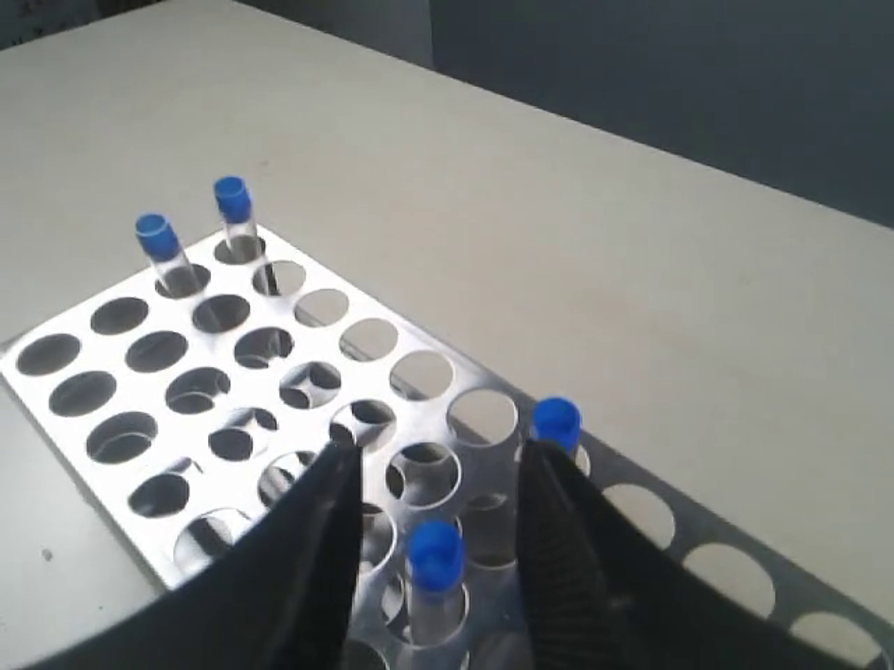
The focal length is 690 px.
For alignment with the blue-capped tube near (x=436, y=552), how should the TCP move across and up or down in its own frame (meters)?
Move the gripper 0.001 m left and 0.023 m down.
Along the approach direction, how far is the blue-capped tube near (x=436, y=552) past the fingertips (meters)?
That'd be 0.011 m.
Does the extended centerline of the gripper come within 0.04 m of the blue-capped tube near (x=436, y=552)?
Yes.
